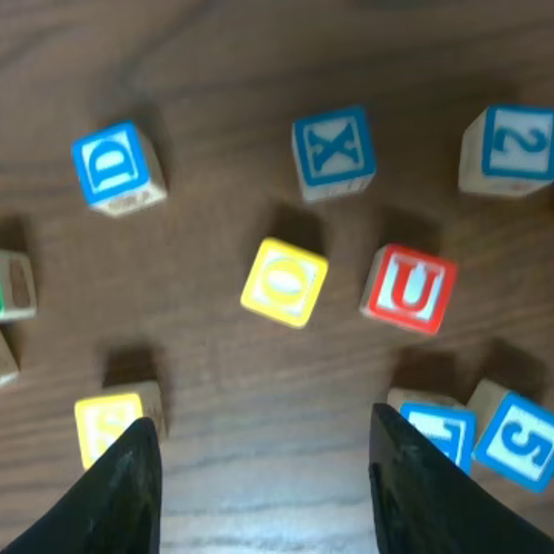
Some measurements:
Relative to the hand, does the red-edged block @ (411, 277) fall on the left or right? right
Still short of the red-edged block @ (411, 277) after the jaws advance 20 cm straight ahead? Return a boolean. False
